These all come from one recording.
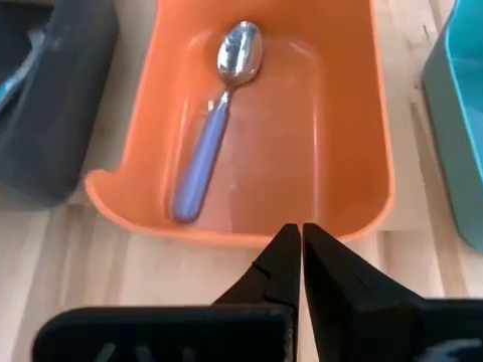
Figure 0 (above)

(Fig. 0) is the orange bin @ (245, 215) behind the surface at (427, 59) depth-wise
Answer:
No.
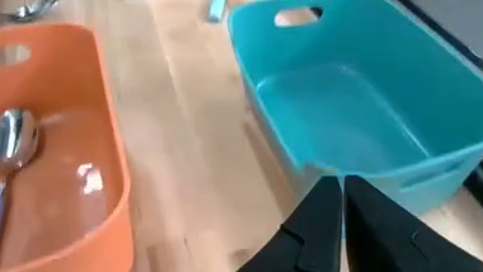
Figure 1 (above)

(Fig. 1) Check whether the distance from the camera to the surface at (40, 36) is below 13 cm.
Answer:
No.
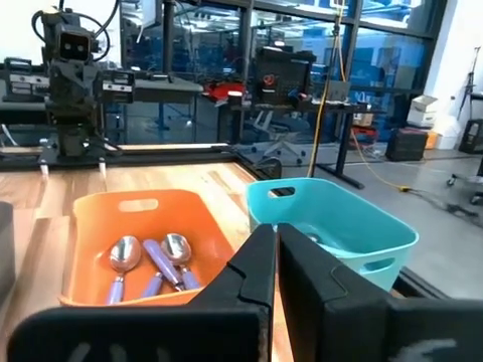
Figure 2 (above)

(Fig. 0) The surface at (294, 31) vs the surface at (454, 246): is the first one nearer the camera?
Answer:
No.
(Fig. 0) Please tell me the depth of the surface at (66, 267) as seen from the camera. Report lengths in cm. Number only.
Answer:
21.4
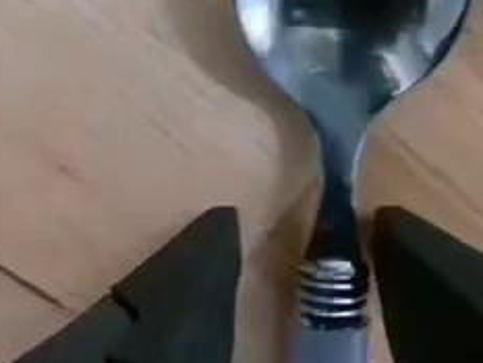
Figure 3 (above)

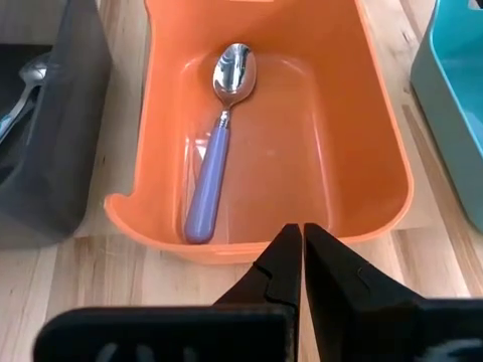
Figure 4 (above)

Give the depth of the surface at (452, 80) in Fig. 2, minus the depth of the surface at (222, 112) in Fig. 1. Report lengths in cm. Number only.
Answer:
440.7
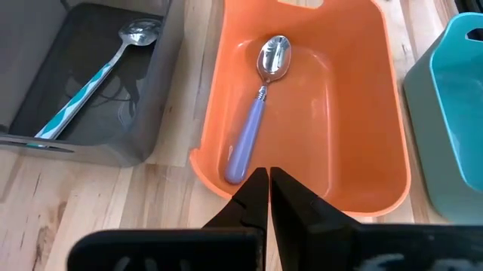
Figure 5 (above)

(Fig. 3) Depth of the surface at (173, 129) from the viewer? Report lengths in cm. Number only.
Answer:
10.2
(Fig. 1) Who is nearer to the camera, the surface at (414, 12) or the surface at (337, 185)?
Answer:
surface at (337, 185)
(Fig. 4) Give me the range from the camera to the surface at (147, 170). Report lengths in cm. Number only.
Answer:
19.5
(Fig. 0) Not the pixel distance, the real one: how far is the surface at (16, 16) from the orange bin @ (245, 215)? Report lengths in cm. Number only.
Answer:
25.5
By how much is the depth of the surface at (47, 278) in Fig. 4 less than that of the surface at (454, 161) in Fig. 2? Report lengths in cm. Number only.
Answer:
436.6
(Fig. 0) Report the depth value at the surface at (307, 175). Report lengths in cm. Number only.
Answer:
23.7
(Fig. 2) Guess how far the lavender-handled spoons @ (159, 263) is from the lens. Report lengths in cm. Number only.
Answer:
38.0
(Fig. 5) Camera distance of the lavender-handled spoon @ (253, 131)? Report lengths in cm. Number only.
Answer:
23.2
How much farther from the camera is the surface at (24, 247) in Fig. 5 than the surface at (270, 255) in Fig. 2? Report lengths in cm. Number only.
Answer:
10.2
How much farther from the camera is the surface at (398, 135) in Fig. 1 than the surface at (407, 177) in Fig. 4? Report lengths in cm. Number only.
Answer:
17.9
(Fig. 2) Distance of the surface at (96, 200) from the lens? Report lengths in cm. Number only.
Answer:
38.7
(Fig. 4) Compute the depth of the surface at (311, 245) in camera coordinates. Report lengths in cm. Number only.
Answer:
8.5
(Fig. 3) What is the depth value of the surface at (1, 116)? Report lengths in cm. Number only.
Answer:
10.0
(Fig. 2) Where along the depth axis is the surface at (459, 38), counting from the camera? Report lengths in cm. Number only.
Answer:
459.7
